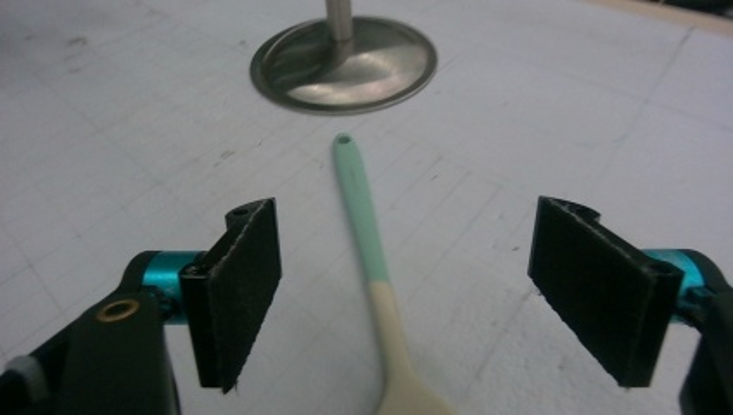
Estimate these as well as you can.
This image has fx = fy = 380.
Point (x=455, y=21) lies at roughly 33.4 cm from the camera.
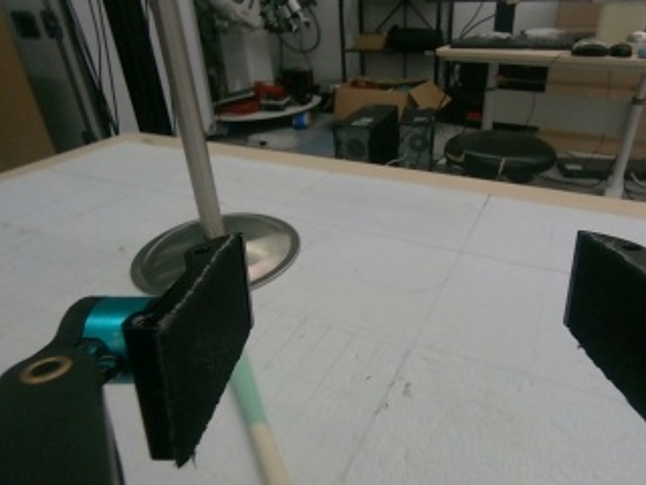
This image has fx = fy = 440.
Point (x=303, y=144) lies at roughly 285.1 cm from the camera.
